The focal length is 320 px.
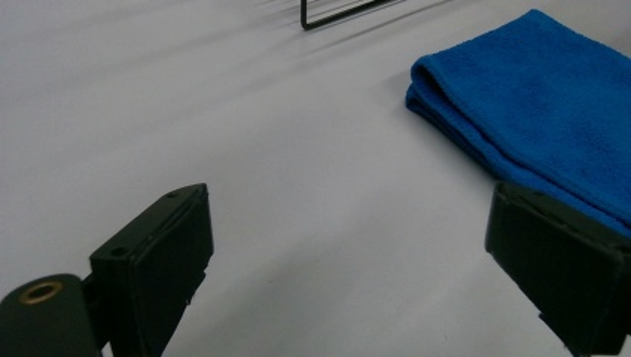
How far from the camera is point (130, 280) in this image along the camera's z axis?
0.061 m

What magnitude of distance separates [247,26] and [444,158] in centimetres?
17.2

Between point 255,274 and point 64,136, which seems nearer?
point 255,274

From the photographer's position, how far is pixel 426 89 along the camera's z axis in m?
0.187

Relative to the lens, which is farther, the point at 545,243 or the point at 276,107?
the point at 276,107

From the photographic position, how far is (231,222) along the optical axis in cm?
14.9

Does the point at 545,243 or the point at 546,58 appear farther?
the point at 546,58

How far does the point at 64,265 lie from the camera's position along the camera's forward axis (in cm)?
13.3

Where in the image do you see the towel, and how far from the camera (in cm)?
[536,112], 18.7 cm

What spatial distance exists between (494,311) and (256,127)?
0.146 metres

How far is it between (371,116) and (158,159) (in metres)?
0.121

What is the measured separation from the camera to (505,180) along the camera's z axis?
0.551 ft

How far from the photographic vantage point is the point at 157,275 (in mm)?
68

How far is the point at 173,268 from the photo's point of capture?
74 millimetres

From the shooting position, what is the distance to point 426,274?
140mm

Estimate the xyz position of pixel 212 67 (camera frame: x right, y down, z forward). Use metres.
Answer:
(-0.068, -0.073, 0.211)

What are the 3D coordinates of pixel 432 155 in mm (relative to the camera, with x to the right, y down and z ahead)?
(64, -13, 179)

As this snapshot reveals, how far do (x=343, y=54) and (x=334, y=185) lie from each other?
112 millimetres
